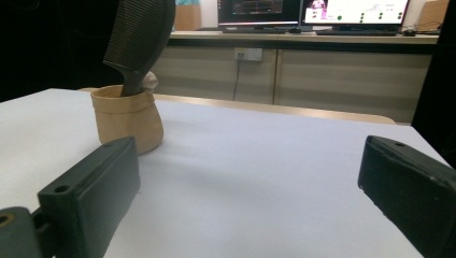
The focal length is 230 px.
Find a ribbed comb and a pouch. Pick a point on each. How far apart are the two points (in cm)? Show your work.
Ribbed comb: at (141, 37), depth ≈ 23.6 cm
Pouch: at (127, 117), depth ≈ 28.0 cm
Offset in the image plane ≈ 8.6 cm
Depth offset = 28.0 − 23.6 = 4.4 cm
Total distance = √(offset in the image plane² + depth offset²) = √(8.6² + 4.4²) = 9.7 cm
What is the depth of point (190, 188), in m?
0.244
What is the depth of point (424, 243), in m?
0.066
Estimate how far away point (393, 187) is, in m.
0.076
